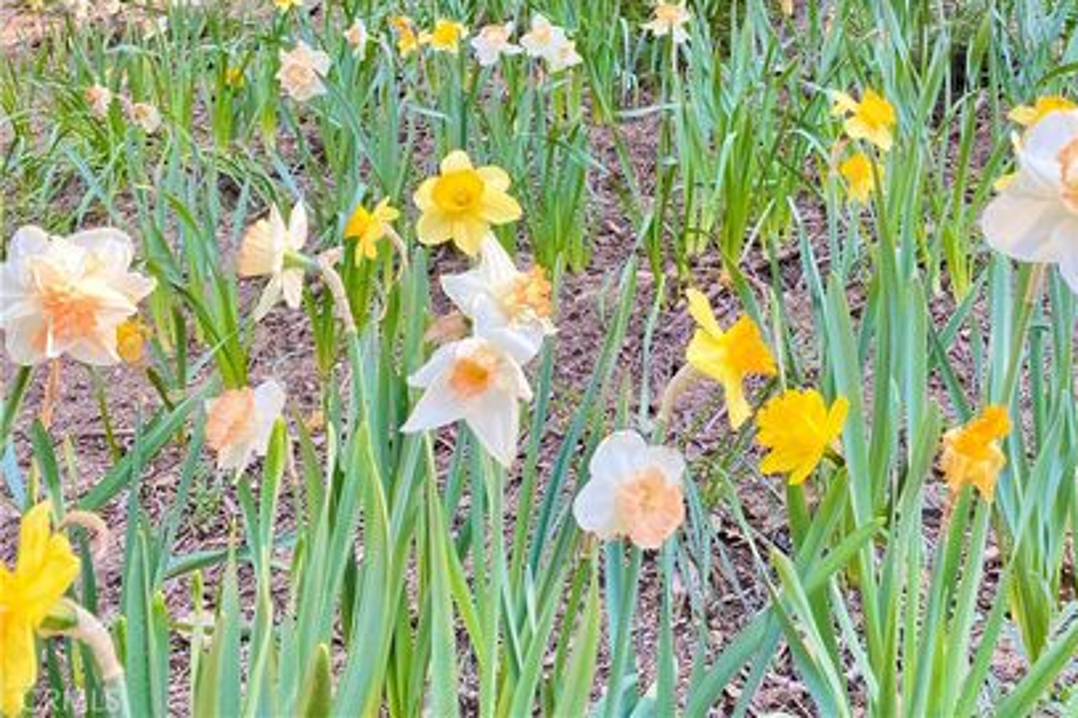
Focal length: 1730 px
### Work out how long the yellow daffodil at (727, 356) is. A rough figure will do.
8 centimetres.

